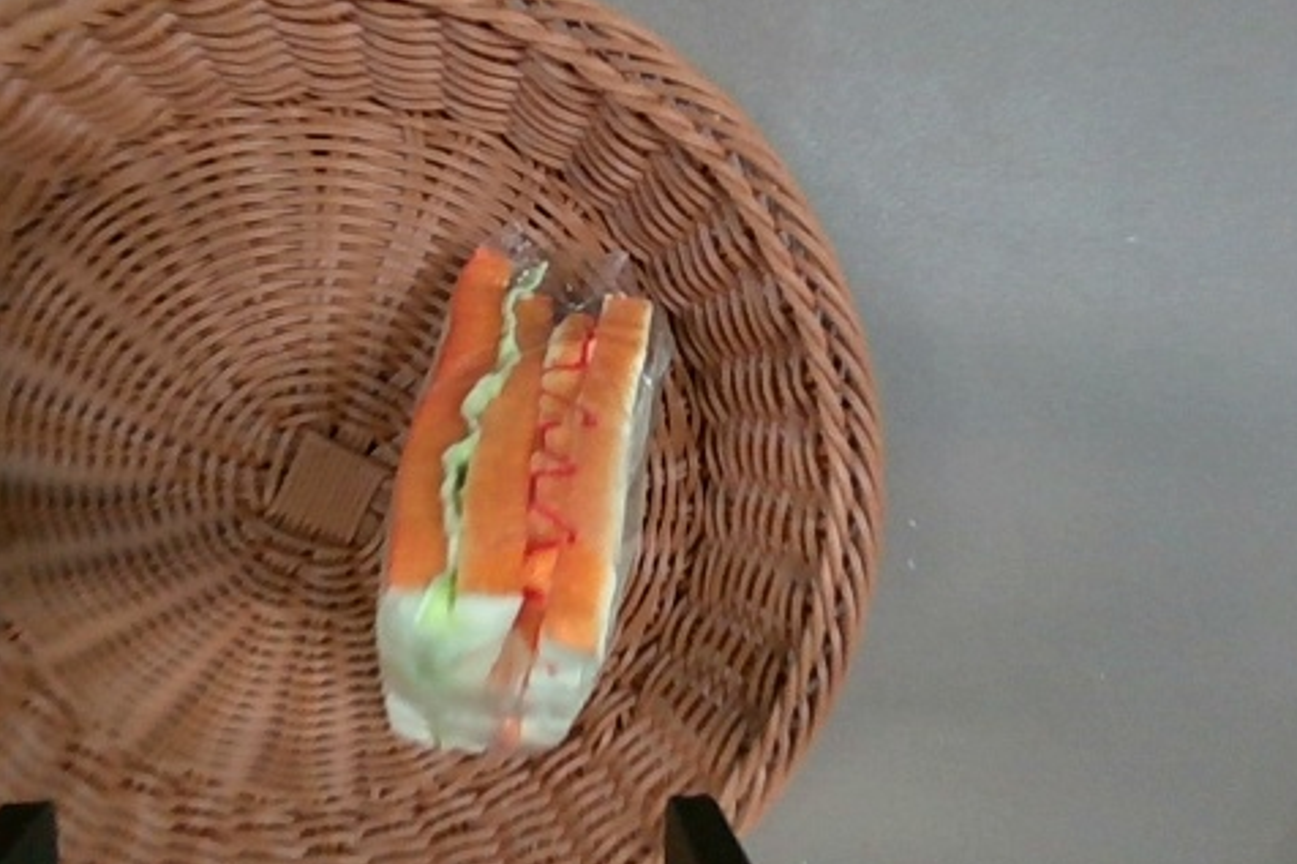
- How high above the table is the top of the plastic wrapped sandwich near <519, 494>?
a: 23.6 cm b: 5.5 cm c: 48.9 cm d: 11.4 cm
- d
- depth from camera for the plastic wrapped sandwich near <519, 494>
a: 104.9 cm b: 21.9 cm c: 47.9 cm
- b
